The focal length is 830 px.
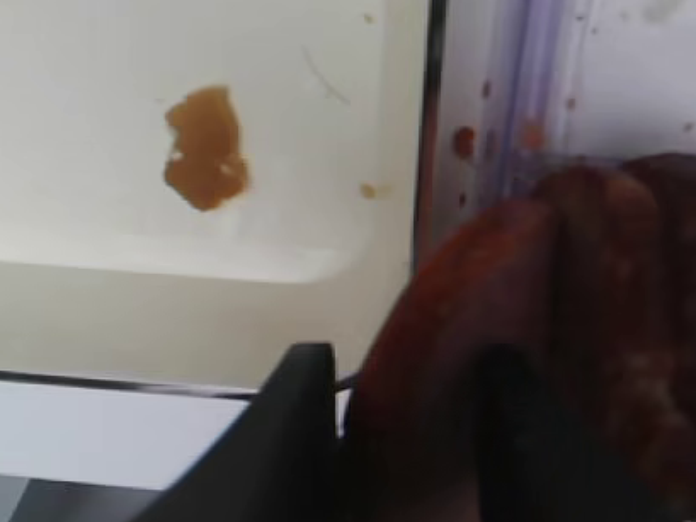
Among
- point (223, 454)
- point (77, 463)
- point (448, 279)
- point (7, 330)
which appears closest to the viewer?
point (223, 454)

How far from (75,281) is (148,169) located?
32 mm

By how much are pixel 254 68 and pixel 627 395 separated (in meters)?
0.086

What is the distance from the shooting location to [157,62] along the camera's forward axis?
15.3 cm

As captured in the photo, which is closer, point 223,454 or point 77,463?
point 223,454

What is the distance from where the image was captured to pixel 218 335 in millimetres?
173

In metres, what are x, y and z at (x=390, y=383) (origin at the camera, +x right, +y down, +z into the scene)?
(0.006, 0.016, 0.111)

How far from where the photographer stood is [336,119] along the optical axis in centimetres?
15.6

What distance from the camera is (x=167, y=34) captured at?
0.492 ft

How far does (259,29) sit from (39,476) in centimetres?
14.0

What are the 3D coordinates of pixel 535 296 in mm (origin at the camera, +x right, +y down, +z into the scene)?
(26, 5, 116)

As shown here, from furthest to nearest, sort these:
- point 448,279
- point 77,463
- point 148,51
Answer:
point 77,463
point 148,51
point 448,279

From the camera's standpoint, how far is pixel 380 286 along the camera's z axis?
0.174 m

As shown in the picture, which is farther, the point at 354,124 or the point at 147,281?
the point at 147,281

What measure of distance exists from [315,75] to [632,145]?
61mm

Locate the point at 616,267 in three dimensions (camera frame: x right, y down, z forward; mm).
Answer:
(38, 1, 115)

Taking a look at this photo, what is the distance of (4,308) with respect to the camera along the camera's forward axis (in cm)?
17.9

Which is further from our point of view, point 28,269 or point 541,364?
point 28,269

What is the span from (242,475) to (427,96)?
0.278ft

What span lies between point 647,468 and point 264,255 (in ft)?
0.291

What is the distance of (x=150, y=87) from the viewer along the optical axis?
15.6 centimetres

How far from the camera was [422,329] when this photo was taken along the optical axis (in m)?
0.109

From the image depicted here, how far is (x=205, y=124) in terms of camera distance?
159 millimetres
